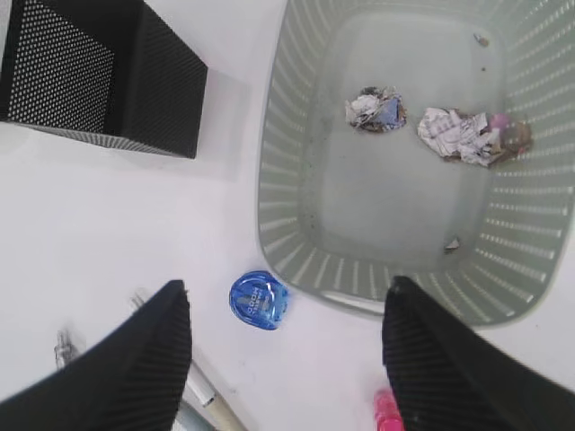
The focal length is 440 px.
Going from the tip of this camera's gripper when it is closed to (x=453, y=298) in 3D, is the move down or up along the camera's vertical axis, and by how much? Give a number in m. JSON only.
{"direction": "down", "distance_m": 0.031}

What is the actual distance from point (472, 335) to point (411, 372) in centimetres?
1.8

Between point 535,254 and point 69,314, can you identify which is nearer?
point 535,254

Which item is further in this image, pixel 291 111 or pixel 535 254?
pixel 291 111

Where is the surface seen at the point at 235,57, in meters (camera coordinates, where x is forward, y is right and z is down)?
(0.326, -0.040, -0.104)

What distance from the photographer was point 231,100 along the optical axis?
0.326 m

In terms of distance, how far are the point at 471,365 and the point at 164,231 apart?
0.283m

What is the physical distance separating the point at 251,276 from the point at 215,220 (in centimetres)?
5.1

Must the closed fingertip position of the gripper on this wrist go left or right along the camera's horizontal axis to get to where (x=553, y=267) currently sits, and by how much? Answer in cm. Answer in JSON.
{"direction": "right", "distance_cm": 12.7}

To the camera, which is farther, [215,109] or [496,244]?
[215,109]

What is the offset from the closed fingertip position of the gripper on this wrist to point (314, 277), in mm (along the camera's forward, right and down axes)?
(129, 15, 19)

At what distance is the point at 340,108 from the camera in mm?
314

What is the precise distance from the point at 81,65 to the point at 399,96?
8.33 inches

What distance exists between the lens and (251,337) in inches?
12.61

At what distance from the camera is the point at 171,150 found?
11.14 inches

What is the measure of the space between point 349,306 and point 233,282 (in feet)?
0.422

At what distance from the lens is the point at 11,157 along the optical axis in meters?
0.347

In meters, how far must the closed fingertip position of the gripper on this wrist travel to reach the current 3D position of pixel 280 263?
0.121

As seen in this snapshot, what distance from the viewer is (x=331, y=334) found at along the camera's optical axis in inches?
12.33

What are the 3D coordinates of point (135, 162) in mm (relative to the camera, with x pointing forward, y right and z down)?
(334, -117, -27)

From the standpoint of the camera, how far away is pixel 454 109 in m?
0.299

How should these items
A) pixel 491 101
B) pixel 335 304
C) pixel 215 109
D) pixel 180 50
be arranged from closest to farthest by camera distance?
1. pixel 335 304
2. pixel 180 50
3. pixel 491 101
4. pixel 215 109

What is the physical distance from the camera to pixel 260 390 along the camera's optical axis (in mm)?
319

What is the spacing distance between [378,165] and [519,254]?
10.5 cm

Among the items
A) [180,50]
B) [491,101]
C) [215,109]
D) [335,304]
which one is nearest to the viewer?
[335,304]

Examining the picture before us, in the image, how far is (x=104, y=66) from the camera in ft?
1.031

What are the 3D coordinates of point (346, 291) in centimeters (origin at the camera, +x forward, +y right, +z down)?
(23.9, 3.1, 5.1)
